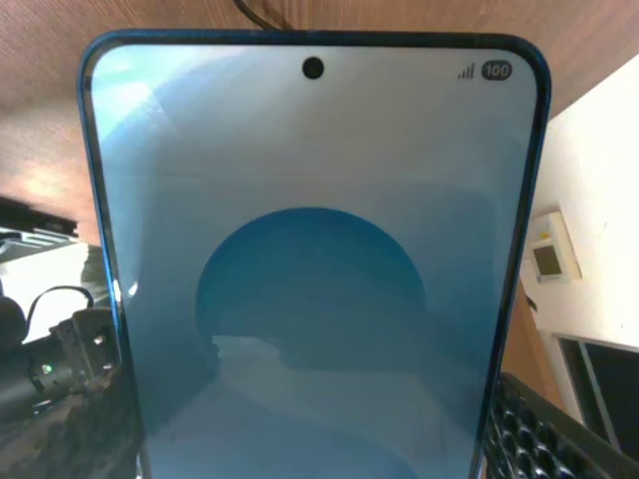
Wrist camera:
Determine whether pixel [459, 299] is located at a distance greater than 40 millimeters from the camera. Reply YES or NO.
YES
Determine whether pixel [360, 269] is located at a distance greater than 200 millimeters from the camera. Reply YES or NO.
NO
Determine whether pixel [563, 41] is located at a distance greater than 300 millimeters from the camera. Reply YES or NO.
YES
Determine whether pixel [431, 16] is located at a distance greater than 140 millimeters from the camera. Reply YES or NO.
YES
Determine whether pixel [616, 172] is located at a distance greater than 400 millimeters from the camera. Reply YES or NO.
YES
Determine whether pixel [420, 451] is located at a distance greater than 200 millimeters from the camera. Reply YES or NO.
NO
